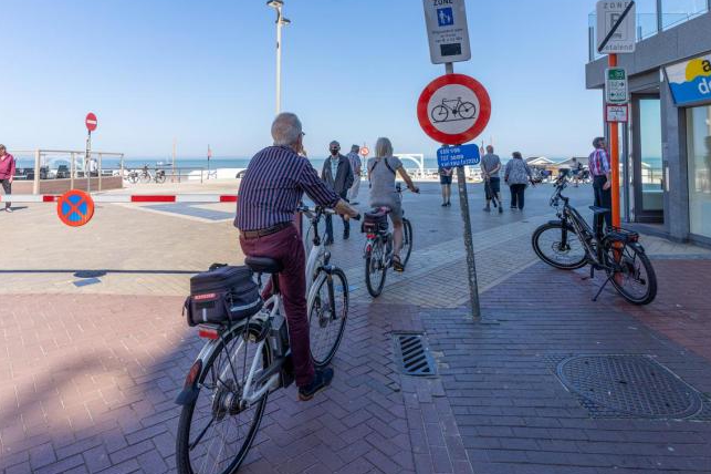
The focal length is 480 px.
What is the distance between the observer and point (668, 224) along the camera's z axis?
8981 millimetres

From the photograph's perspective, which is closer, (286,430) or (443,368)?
(286,430)

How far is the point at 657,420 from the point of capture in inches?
120

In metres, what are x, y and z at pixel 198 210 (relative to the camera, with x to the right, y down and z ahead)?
(-5.08, -0.84, 15.53)

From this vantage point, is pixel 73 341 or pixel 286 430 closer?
pixel 286 430

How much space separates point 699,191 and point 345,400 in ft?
27.4

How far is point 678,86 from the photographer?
845cm

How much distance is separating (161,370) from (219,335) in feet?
5.60

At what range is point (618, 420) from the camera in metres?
3.06

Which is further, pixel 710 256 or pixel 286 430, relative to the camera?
pixel 710 256

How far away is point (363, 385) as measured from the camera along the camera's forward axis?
3.57 m

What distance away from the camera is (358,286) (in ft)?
20.6

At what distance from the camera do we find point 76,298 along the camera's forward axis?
5764mm

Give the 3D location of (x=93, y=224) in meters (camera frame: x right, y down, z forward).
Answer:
(-6.64, -0.32, 12.16)

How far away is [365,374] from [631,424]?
181 centimetres

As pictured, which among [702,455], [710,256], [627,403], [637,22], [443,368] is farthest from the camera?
[637,22]

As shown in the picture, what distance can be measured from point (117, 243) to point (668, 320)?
9265mm

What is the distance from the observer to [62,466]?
8.65ft

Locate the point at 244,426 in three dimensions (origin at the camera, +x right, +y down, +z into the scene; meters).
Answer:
(-0.64, 1.09, 2.77)

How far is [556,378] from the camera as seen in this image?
364cm

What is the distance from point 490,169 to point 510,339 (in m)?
10.9

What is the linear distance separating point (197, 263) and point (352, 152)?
18.8 ft

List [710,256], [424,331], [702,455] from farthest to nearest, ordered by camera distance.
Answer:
[710,256], [424,331], [702,455]
